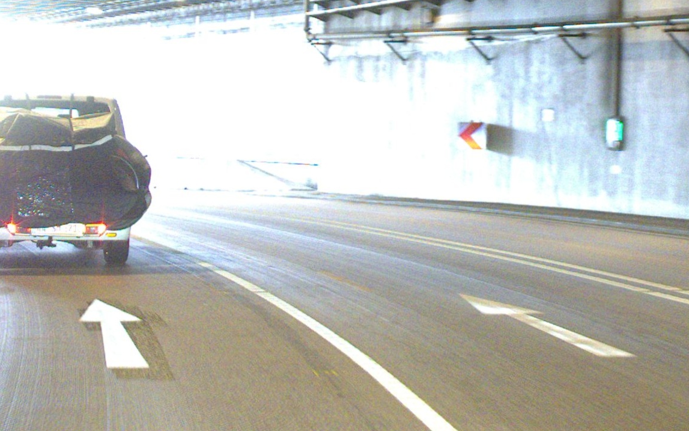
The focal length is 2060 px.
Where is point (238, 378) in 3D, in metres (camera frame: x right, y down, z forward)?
(-0.64, 0.99, 12.57)

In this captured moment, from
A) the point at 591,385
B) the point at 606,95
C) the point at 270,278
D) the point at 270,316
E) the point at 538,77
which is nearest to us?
the point at 591,385

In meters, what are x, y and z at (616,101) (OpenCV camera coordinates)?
(4.54, -1.88, 34.28)

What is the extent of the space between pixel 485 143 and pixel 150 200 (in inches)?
748

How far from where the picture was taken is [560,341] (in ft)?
48.3

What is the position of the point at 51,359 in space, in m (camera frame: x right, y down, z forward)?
(-1.92, 0.93, 13.50)

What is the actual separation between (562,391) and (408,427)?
5.39 ft

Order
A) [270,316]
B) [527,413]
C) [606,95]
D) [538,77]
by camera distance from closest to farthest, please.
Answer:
[527,413] → [270,316] → [606,95] → [538,77]

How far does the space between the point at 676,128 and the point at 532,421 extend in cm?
2200

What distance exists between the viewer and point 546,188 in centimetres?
3691

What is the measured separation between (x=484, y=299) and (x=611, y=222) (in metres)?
12.9

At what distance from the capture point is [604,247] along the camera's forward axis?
2511 cm

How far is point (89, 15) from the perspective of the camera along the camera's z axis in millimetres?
63810

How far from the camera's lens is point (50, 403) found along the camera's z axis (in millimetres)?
11500

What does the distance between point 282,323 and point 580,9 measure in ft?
68.0

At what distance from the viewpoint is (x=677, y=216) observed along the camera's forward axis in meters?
32.0

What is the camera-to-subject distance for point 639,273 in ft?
68.1

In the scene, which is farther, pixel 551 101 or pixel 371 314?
pixel 551 101

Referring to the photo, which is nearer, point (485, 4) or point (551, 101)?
point (551, 101)

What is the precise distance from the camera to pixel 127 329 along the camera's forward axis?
50.7 ft

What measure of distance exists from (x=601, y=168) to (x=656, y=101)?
2305 mm

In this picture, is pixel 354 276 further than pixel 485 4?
No

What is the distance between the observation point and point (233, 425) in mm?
10642
